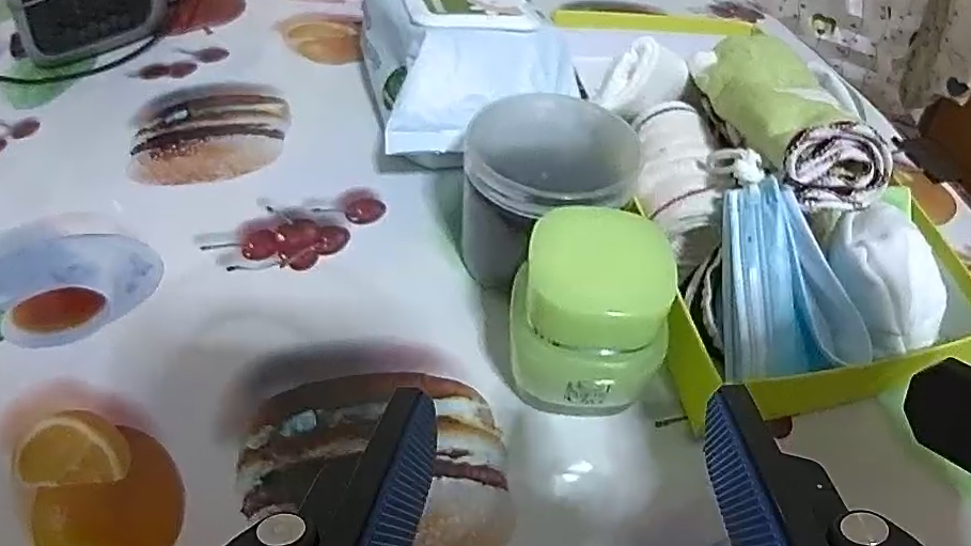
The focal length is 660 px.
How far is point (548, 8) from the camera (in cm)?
48.8
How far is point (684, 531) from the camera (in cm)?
20.3
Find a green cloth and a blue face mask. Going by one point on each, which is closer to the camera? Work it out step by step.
Green cloth: pixel (761, 86), depth ≈ 26.6 cm
Blue face mask: pixel (791, 317), depth ≈ 23.0 cm
Comparison: 23.0 < 26.6
Answer: blue face mask
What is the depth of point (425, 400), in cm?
11.6
